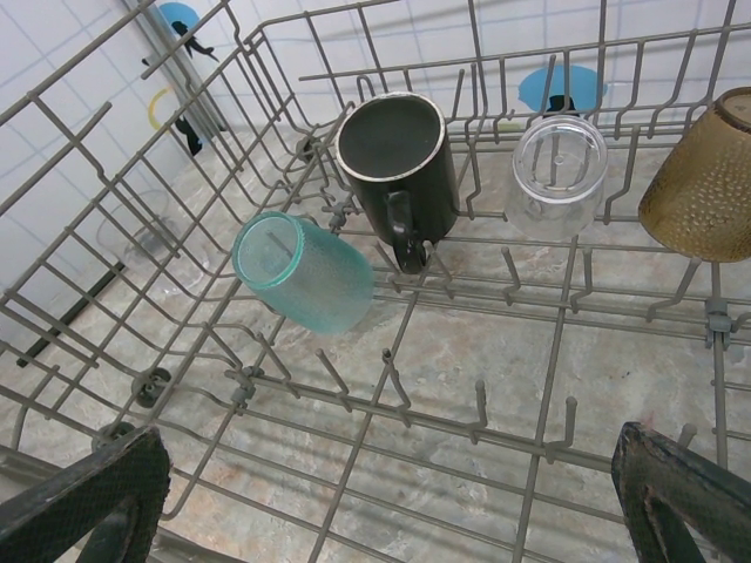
How far are the pincers' tips from the black mug located at (x=399, y=158)?
[1] 49.2 cm
[2] 24.8 cm

2

How close are the fingertips to the teal cup located at (x=309, y=272), distance-wise?
[1] 35.3 cm
[2] 21.5 cm
[3] 58.2 cm

2

In the wrist cam view, is the amber tumbler located at (x=704, y=188) up or down from where the gripper points, and by how much?

Up: 0.9 cm.

